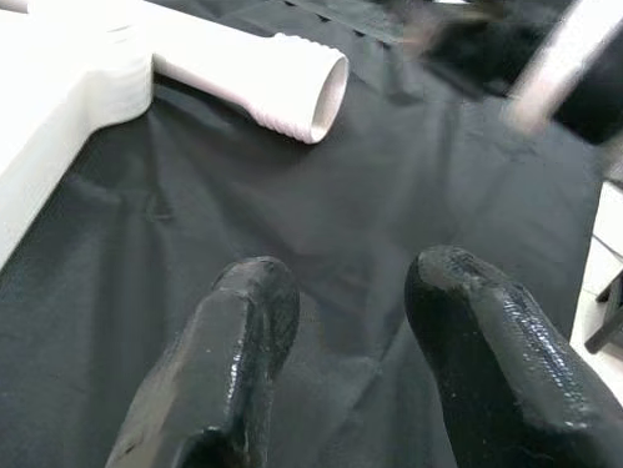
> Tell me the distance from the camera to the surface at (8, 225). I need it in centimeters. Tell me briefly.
The camera is 18.2 cm from the surface at (8, 225).
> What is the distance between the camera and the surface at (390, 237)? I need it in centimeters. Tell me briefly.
Roughly 23.6 cm from the viewpoint.
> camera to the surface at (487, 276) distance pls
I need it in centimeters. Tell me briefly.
7.9 cm, roughly.
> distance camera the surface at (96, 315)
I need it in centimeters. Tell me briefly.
Depth: 17.4 cm.
